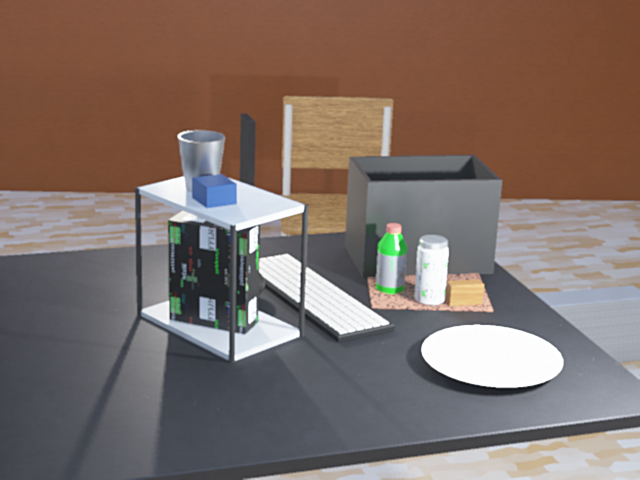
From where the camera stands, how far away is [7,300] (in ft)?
7.777

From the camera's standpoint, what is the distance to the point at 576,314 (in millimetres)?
4172

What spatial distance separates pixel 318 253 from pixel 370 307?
12.75 inches

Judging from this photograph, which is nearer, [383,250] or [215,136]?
[215,136]

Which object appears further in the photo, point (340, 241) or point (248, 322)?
point (340, 241)

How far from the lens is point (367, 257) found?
254.3cm

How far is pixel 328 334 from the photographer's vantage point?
89.19 inches

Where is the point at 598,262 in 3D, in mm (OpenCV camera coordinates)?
(1266, 102, 5291)

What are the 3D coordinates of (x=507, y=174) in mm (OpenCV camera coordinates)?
(980, -343, 6085)

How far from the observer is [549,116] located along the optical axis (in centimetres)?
599.0

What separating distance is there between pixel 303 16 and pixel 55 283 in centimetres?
351.3

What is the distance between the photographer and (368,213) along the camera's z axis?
98.73 inches

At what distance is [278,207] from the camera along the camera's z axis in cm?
215.5

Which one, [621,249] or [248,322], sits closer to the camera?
[248,322]

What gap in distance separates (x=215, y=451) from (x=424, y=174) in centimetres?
107.3

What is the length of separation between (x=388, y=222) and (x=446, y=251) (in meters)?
0.184

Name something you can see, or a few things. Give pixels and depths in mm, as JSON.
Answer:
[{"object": "jar", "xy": [431, 270], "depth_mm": 2389}, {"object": "bottle", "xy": [391, 261], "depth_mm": 2449}]

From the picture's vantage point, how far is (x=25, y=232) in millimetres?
5380
